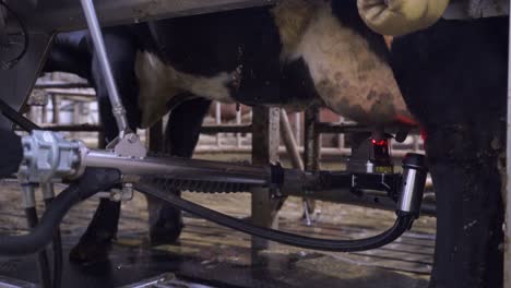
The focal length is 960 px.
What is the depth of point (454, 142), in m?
2.23
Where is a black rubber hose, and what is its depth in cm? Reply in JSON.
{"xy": [280, 235], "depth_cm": 257.7}
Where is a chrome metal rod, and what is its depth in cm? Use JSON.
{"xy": [178, 168], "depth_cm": 239.5}
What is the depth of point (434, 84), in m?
2.25
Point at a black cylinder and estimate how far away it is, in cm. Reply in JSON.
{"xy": [413, 183], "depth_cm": 239.8}
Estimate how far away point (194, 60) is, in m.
2.79
